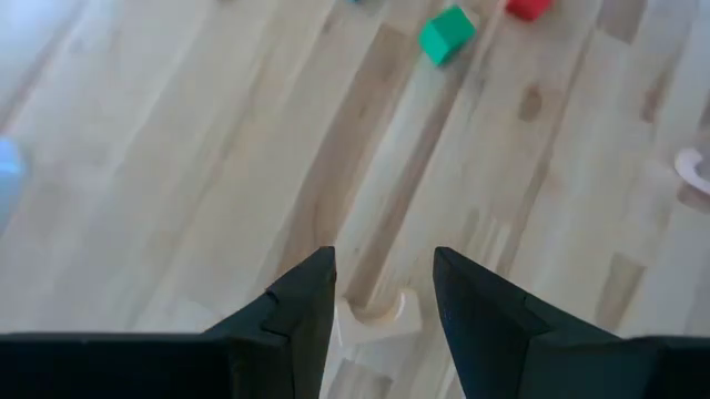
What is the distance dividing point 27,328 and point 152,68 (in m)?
0.220

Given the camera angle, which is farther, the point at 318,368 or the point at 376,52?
the point at 376,52

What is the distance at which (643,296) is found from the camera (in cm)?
31.5

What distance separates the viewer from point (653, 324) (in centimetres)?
31.3

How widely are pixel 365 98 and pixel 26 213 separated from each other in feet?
0.919

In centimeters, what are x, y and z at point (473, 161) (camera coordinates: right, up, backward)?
(10.1, 3.6, -31.2)

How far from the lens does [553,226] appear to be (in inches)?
12.34

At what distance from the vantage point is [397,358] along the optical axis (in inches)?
11.41

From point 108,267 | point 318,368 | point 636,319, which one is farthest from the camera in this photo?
point 636,319

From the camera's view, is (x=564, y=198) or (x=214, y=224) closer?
(x=214, y=224)

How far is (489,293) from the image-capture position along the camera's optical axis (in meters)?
0.076

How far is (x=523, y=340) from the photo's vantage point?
6.2cm

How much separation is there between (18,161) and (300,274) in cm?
31.5

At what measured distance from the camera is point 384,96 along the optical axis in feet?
1.017

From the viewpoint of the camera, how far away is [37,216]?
0.892 feet

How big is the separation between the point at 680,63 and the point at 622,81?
0.213 ft

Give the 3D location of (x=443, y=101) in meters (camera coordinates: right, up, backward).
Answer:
(0.075, 0.089, -0.315)
